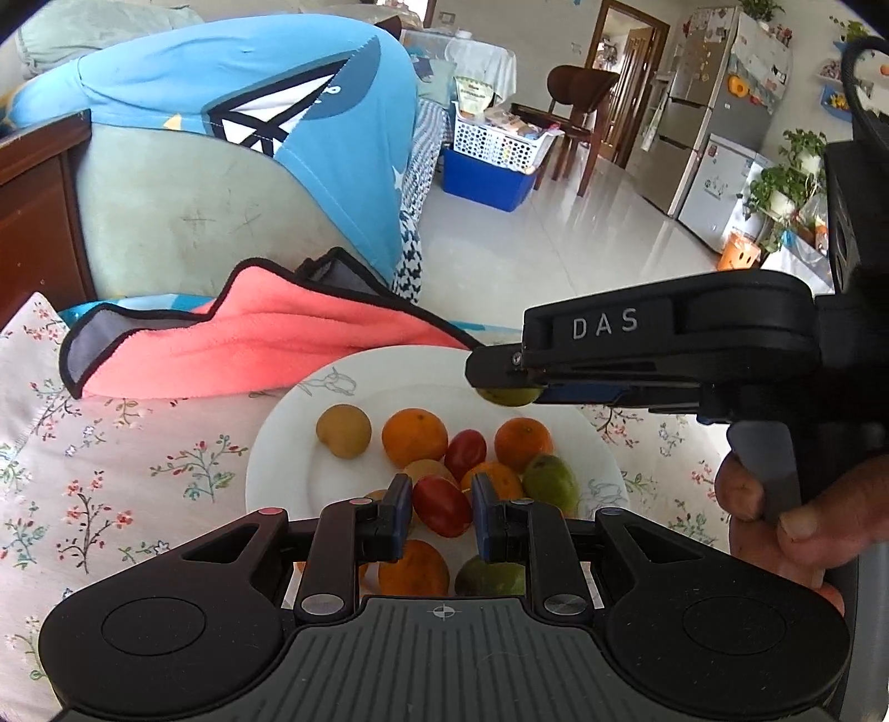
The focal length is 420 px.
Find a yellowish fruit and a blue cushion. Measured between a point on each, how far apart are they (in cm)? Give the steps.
Yellowish fruit: at (343, 431), depth ≈ 20.5 cm
Blue cushion: at (250, 111), depth ≈ 22.4 cm
Offset in the image plane ≈ 23.4 cm
Depth offset = 22.4 - 20.5 = 1.9 cm
Distance = √(offset in the image plane² + depth offset²) = √(23.4² + 1.9²) = 23.5 cm
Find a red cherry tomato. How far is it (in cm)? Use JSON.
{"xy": [465, 453], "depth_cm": 21.2}
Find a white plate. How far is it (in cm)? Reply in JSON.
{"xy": [278, 445], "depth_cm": 20.1}
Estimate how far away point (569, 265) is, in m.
1.316
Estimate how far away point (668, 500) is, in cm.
24.1
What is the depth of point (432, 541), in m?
0.186
